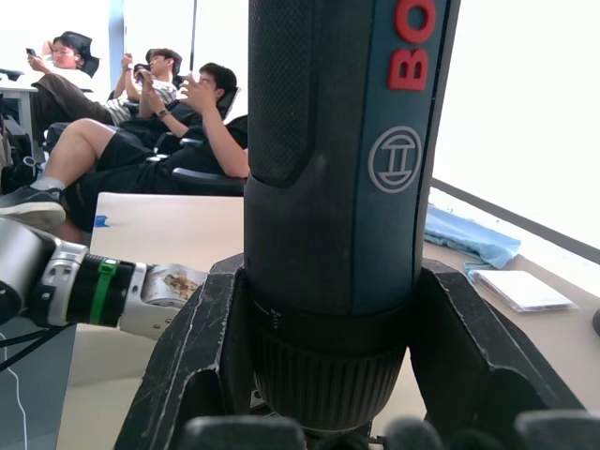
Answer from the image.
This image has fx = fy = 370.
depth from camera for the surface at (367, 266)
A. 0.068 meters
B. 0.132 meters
A
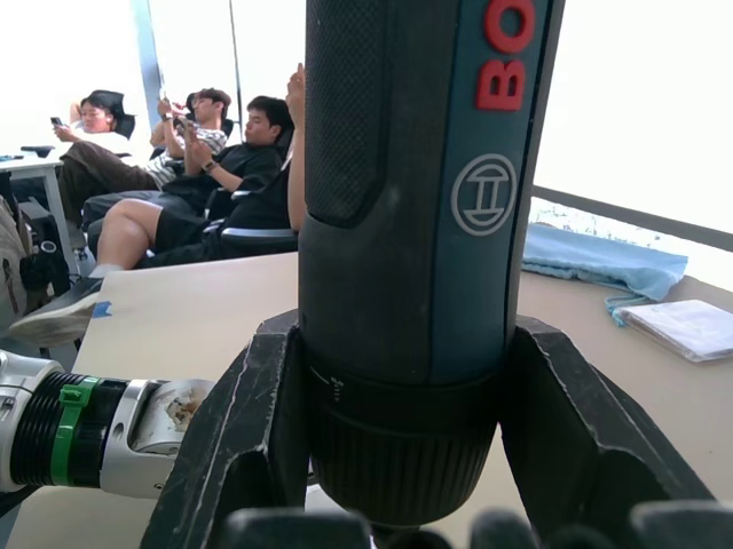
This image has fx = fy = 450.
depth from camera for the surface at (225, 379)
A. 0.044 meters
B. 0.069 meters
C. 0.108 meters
B
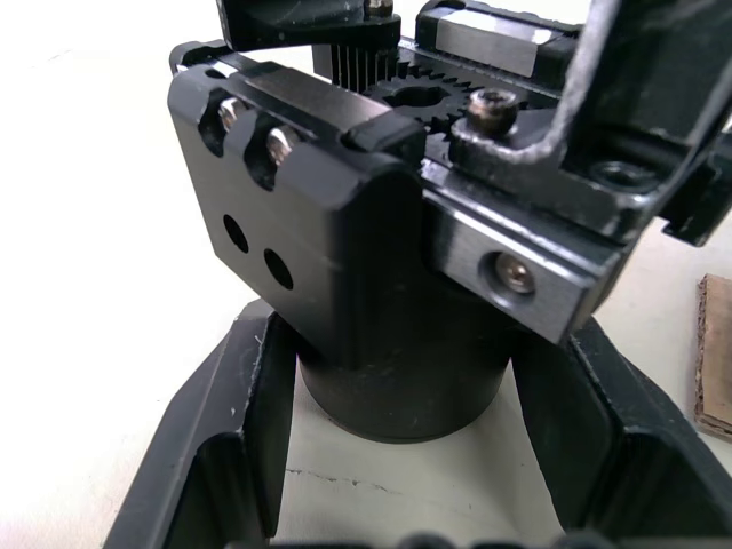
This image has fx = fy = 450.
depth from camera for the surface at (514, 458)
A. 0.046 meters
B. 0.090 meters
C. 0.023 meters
B
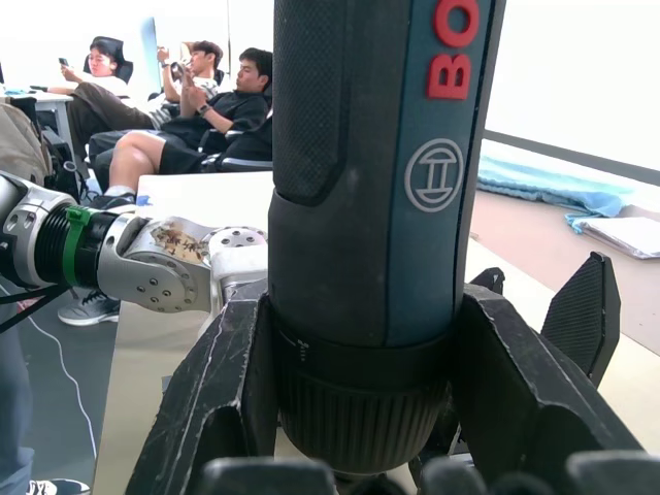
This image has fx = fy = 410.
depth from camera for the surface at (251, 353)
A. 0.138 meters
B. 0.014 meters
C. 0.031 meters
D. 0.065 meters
D
